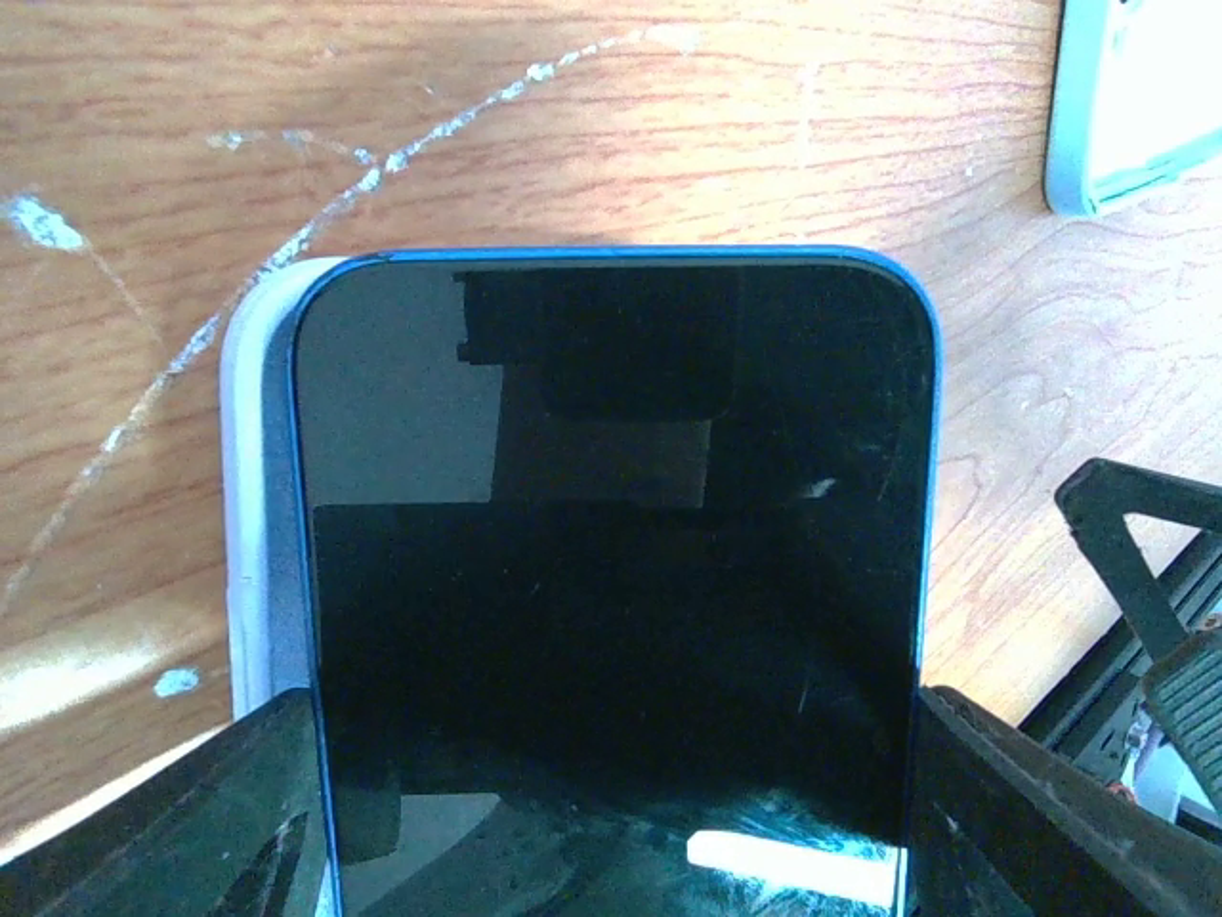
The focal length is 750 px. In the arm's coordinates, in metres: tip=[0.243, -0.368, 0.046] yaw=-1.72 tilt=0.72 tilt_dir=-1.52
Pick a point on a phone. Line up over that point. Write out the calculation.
Phone: at (579, 511)
Where the gripper would land: (615, 734)
Offset right in the image ~ -0.005 m
Offset up in the image ~ 0.031 m
Image right, in the arm's axes = (cos(yaw), sin(yaw)) = (cos(-1.72), sin(-1.72)) = (-0.149, -0.989)
Image up, in the arm's axes = (-sin(yaw), cos(yaw)) = (0.989, -0.149)
Move = offset right * image right + offset up * image up = -0.005 * (-0.149, -0.989) + 0.031 * (0.989, -0.149) = (0.031, 0.000) m
Goal = tip + move = (0.243, -0.368) + (0.031, 0.000) = (0.274, -0.368) m
Length of the move = sqrt(0.031**2 + 0.000**2) = 0.031 m
Lined up to begin with (within 0.02 m)? 0.031 >= 0.02, so no
